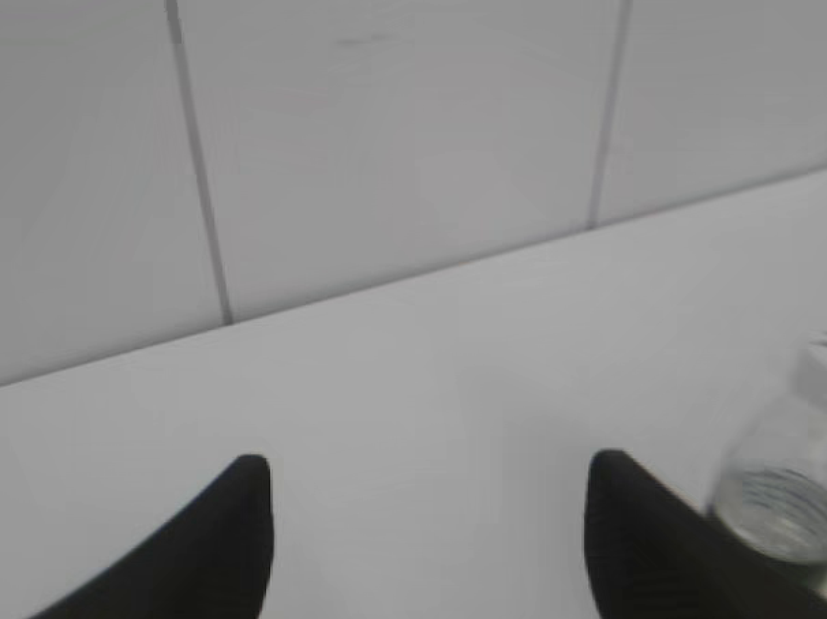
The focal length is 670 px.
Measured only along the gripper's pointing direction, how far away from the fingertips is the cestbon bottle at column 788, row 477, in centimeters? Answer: The cestbon bottle at column 788, row 477: 14.7 cm.
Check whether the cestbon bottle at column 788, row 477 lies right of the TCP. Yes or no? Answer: Yes
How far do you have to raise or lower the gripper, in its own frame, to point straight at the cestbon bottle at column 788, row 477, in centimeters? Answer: It's 9.8 cm down in the gripper's frame.
